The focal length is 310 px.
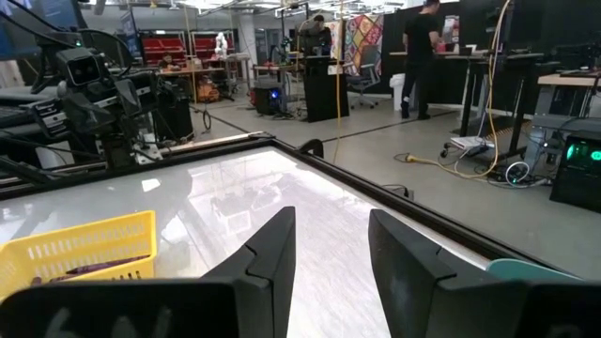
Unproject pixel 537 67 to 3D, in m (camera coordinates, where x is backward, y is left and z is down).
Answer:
(-2.209, -1.712, -0.762)

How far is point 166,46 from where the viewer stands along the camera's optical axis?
4.108m

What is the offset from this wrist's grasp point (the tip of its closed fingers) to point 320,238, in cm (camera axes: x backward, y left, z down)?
(-28.6, -1.1, 6.9)

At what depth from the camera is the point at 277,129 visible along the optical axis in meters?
3.300

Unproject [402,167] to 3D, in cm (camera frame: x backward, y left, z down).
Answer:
(-233.3, -75.4, -2.7)

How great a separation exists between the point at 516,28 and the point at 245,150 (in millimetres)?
2500

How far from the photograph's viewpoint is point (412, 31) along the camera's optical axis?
3.383 m

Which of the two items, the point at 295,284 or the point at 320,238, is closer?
the point at 295,284

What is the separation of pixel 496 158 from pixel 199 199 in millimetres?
2323

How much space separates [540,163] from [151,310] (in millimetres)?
2732

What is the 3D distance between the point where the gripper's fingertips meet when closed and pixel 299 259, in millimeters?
262

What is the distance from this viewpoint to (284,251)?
0.072 m

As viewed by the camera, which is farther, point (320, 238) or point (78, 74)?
point (78, 74)

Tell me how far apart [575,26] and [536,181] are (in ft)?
3.811

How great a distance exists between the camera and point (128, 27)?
12.733 ft

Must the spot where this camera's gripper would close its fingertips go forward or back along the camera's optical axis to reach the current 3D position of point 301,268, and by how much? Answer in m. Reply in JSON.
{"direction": "forward", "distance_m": 0.227}

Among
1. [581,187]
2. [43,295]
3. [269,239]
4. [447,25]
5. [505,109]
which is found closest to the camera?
[43,295]

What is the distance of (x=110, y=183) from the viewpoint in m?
0.598

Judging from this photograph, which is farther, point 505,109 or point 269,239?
point 505,109

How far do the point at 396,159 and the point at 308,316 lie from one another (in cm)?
238.7

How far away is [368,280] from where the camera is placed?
322mm

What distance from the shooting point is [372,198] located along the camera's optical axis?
1.695 feet

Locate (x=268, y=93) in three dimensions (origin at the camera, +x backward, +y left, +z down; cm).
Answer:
(-386.9, 45.3, -98.6)

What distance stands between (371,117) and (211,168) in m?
3.412

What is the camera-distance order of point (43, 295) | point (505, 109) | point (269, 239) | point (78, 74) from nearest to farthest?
point (43, 295), point (269, 239), point (78, 74), point (505, 109)

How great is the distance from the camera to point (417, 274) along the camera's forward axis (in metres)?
0.072

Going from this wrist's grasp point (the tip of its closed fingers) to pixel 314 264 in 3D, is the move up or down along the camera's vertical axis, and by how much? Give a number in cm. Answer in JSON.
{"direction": "down", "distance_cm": 8.7}
